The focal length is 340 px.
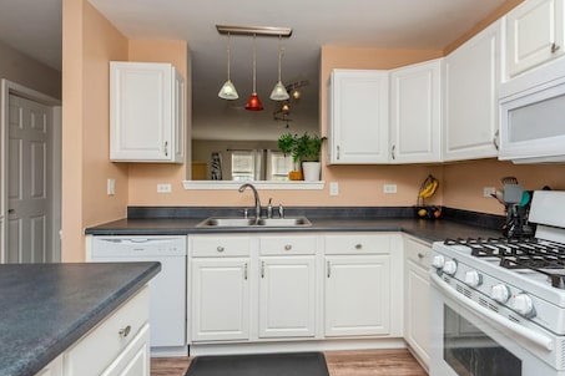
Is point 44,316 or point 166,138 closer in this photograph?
point 44,316

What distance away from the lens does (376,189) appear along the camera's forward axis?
9.88 feet

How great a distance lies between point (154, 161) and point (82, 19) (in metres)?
1.00

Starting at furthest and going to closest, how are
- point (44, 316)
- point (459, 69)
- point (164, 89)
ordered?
point (164, 89) → point (459, 69) → point (44, 316)

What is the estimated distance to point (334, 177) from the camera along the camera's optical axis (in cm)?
300

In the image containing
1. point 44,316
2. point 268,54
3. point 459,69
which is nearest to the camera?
point 44,316

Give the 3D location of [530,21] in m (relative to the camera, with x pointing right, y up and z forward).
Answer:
(1.18, 0.79, 1.58)

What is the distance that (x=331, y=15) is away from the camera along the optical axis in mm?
2393

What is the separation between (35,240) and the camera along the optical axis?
353 centimetres

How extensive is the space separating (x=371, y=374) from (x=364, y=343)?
12.7 inches

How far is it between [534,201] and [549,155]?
1.45 feet

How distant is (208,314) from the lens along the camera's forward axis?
7.62 ft

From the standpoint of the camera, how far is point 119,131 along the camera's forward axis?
257cm

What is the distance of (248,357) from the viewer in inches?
92.3

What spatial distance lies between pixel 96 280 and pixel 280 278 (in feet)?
4.63

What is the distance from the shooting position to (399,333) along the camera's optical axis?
2.38 metres

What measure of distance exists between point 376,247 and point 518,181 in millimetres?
977

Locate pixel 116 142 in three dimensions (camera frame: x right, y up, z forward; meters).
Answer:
(-1.20, 0.33, 2.56)

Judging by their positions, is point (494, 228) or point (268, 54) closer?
point (494, 228)

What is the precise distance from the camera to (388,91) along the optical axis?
2672 millimetres

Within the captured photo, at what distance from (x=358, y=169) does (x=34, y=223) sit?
320 centimetres

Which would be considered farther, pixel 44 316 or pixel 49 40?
pixel 49 40

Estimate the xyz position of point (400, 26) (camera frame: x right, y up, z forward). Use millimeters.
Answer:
(897, 1215, 2546)
